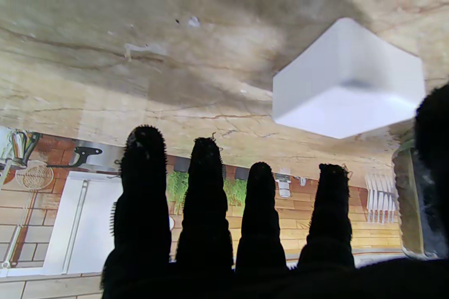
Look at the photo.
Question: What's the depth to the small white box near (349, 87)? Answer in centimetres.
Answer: approx. 9.6 centimetres

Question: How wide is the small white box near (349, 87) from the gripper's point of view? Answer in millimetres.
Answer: approx. 67 millimetres

